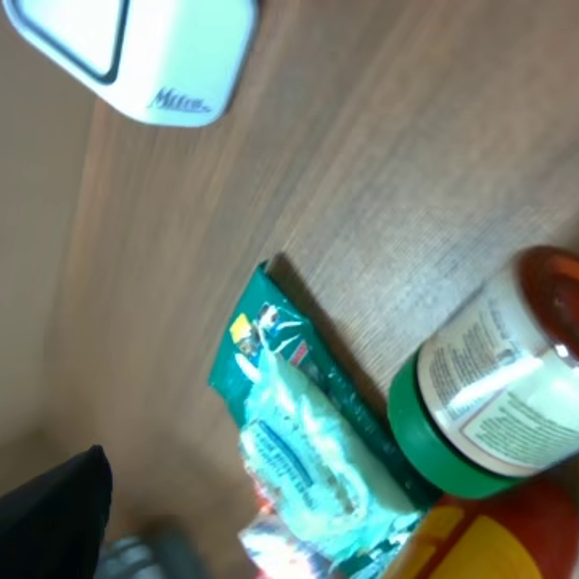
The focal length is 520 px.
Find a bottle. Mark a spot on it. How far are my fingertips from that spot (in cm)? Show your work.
Where the fingertips would meet: at (346, 479), depth ≈ 9.5 cm
Bottle: at (536, 372), depth ≈ 15.8 cm
Forward = object depth - fingertip depth = 15.8 - 9.5 = 6.3 cm
Right of the fingertips ≈ 5.8 cm
Down from the fingertips ≈ -0.9 cm
Straight-line distance = √(forward² + right² + down²) = √(6.3² + 5.8² + (-0.9)²) = 8.6 cm
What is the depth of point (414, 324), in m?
0.272
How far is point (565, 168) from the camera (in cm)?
20.0
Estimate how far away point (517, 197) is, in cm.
21.7
